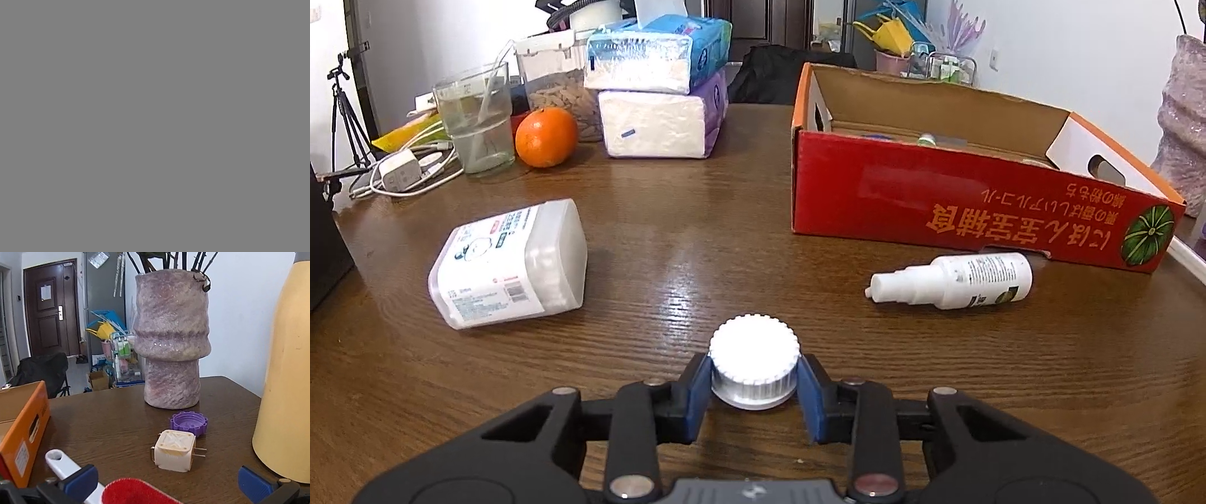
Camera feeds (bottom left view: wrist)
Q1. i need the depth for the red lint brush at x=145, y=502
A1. Approximately 164 mm

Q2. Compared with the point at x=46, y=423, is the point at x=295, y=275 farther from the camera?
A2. No

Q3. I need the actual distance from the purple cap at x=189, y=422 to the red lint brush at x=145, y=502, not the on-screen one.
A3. Approximately 167 mm

